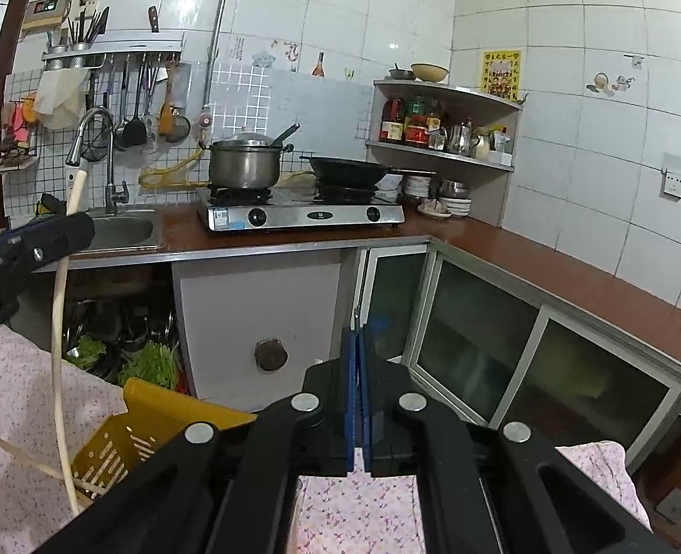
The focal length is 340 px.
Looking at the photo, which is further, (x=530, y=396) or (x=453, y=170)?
(x=453, y=170)

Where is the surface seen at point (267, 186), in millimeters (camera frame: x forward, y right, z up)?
(1035, -235, 286)

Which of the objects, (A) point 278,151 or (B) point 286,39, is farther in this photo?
(B) point 286,39

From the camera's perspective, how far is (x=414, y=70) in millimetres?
1304

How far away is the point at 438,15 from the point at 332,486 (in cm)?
213.1

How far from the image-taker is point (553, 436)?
2.810 feet

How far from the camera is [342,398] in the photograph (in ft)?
0.284

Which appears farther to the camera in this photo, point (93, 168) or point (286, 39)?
point (286, 39)

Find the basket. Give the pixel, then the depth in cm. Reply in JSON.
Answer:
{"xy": [135, 430], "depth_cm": 19.4}

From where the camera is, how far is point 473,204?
165.8 centimetres

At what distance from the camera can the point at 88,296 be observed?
2.506 ft

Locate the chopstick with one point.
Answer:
(57,370)

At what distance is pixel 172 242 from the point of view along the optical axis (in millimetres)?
849

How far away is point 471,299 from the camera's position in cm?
114.1

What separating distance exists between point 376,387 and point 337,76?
159.1 centimetres

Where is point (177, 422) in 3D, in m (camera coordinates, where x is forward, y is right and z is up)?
(0.181, -0.103, -0.093)

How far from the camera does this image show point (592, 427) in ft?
2.400

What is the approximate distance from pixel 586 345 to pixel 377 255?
0.740m

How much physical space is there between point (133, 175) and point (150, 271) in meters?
0.465
